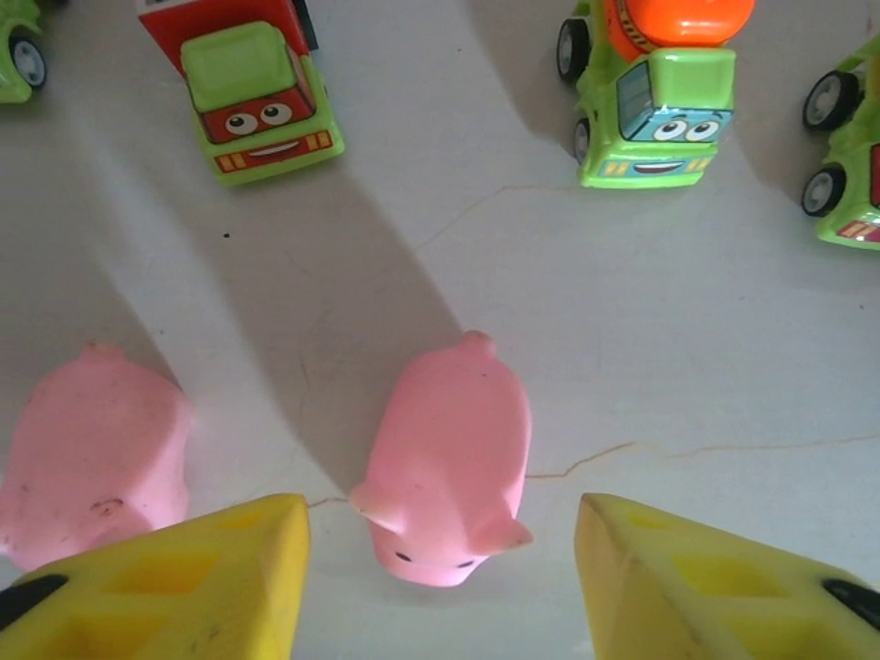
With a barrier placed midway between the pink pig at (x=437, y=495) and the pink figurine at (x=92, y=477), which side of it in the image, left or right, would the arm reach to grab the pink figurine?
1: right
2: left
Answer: 2
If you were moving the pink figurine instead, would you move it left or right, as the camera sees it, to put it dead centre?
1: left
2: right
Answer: 2
